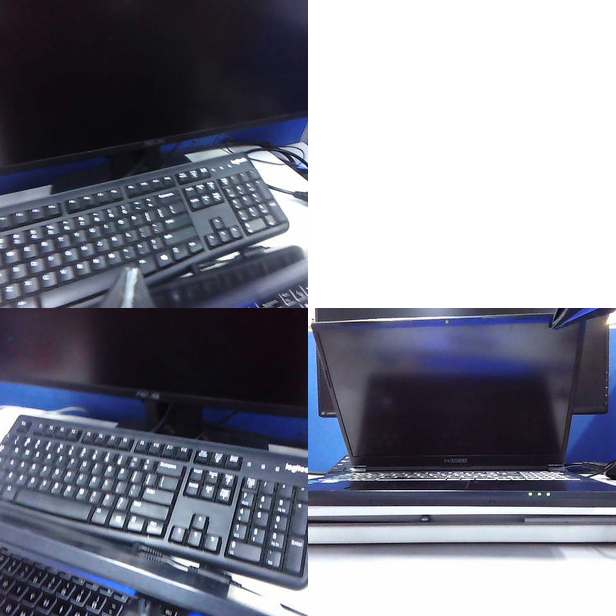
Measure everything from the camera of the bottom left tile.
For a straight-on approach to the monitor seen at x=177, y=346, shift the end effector 0.3 in right and 1.0 in up.
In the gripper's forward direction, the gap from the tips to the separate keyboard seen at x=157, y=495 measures 9.9 in.
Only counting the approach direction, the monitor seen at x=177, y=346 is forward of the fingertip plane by 10.1 in.
